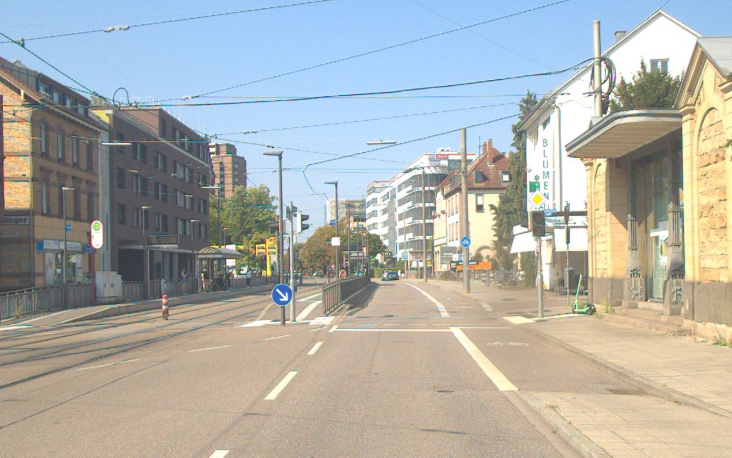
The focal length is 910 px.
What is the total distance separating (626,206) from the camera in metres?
24.6

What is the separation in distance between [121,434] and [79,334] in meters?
18.9

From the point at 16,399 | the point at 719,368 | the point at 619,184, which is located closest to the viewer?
the point at 16,399

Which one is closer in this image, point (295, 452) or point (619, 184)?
point (295, 452)

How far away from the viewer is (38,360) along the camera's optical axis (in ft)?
59.2

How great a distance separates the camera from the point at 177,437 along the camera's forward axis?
28.0ft

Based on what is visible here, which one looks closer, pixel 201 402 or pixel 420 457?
pixel 420 457

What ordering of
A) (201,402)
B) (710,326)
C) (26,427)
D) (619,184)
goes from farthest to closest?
(619,184) > (710,326) > (201,402) > (26,427)

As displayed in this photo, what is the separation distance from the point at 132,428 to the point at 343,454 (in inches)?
106

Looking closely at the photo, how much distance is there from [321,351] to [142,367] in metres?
3.65

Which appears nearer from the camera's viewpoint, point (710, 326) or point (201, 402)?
point (201, 402)

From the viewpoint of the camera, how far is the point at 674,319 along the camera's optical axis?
62.5 feet

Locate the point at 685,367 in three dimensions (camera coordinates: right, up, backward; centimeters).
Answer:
(478, -197, -1341)

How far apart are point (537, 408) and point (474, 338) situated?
11.5m

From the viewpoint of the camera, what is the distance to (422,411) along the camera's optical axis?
10144 millimetres

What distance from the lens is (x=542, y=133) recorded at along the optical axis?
5366 cm

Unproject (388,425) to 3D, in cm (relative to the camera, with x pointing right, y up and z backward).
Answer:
(22, -190, -919)

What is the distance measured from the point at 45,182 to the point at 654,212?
47872 millimetres

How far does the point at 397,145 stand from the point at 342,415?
44394 mm

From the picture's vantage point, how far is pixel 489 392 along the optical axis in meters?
12.0

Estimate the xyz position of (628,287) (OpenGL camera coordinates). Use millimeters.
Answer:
(6686, -1421, -22934)

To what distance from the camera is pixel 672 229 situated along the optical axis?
19711mm

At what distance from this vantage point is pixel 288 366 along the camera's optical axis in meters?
15.0
